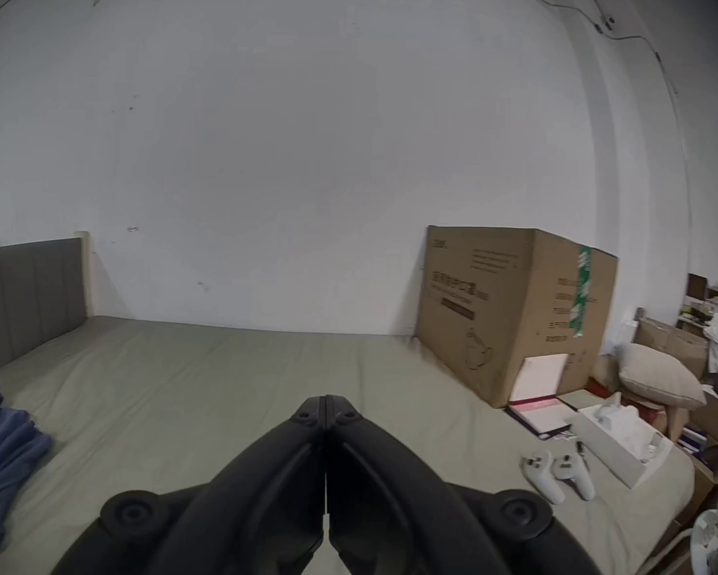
> How much distance lies between the spot at <131, 426> and the spot at <325, 476>, point to point?
1. 89.9 centimetres 2. 56.4 centimetres
2
> Tell me which of the spot at <131, 426> and the spot at <325, 476> sits nearer to the lens.
1. the spot at <131, 426> 2. the spot at <325, 476>
2
> The spot at <192, 290> vs the spot at <494, 224>: is the first one farther from the camera?
1. Yes 2. No
2
> Give me the direct distance from the spot at <494, 224> to the spot at <243, 312>.
1. 121.8 centimetres 2. 380.2 centimetres 3. 260.2 centimetres 4. 178.0 centimetres
1
> Estimate how far from the lens the spot at <243, 312> is.
1. 104.4 centimetres 2. 50.7 centimetres 3. 215.1 centimetres 4. 24.6 centimetres
1
> Depth-wise, which is further back, the spot at <298, 116> or the spot at <430, 270>?
1. the spot at <430, 270> 2. the spot at <298, 116>
1
> Find the real distance, not the image one, between the spot at <192, 290> and the spot at <298, 116>.
1. 159.7 centimetres 2. 42.5 centimetres 3. 82.4 centimetres 4. 21.9 centimetres
3
